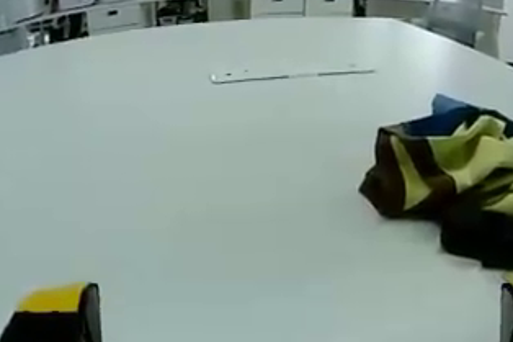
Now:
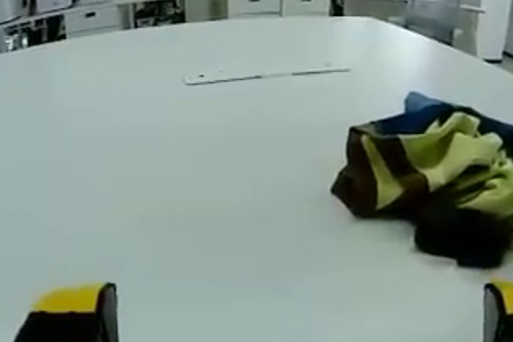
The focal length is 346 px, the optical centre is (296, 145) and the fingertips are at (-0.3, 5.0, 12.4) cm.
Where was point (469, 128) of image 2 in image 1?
[495, 131]
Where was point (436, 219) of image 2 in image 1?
[461, 221]
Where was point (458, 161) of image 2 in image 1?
[485, 163]
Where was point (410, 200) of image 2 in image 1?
[437, 201]
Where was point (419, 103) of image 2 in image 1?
[445, 106]
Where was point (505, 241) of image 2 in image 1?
out of view
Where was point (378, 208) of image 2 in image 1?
[405, 209]
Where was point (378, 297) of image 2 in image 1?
[403, 296]
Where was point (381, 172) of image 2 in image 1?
[409, 173]
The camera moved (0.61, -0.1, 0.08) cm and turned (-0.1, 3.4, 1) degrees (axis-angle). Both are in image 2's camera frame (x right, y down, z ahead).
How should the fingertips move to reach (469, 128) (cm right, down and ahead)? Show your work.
In image 1: (495, 131)
Lens distortion: too large to triangulate
Depth by eye ≈ 28.7 cm
Right of the camera ≈ 15.8 cm
Down from the camera ≈ -1.5 cm
From the fingertips = (right, down, depth) - fingertips = (15.8, -1.5, 28.7) - (-0.3, 5.0, 12.4) = (16.1, -6.5, 16.3) cm
Is that point where the fingertips would close? no
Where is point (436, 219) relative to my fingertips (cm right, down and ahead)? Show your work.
In image 1: (461, 221)
Lens distortion: too large to triangulate
Depth by eye ≈ 25.2 cm
Right of the camera ≈ 11.0 cm
Down from the camera ≈ 5.9 cm
From the fingertips = (right, down, depth) - fingertips = (11.0, 5.9, 25.2) - (-0.3, 5.0, 12.4) = (11.3, 0.9, 12.8) cm
Is that point where the fingertips would close? no
